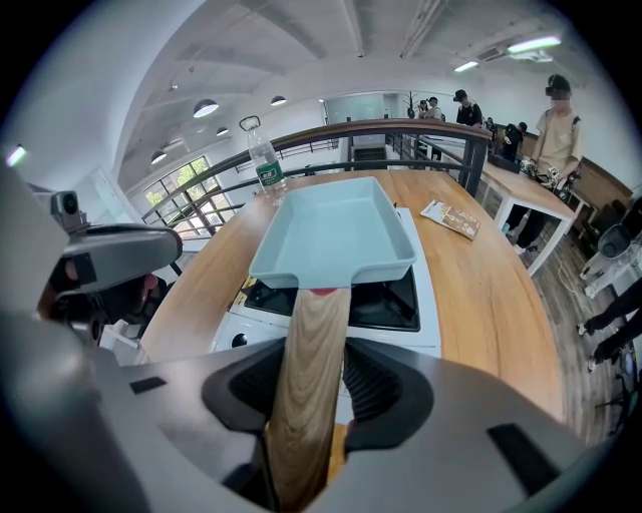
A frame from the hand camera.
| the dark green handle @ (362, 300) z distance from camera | Not in the image. |
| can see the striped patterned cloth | False. |
| small packet (x, y) | (451, 219) |
